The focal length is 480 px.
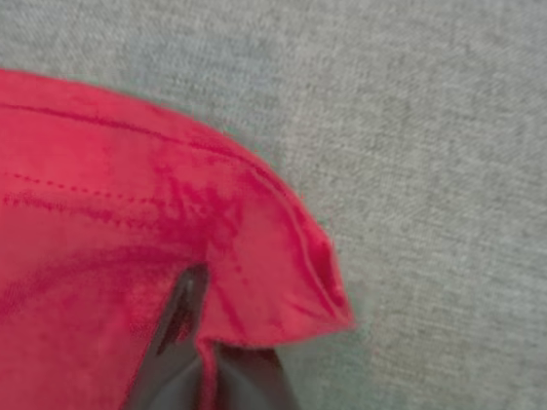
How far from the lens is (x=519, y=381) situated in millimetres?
105

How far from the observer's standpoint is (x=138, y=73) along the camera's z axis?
101 millimetres

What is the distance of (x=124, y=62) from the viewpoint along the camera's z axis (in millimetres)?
102

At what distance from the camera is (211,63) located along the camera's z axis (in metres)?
0.10

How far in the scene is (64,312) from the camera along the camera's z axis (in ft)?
0.32
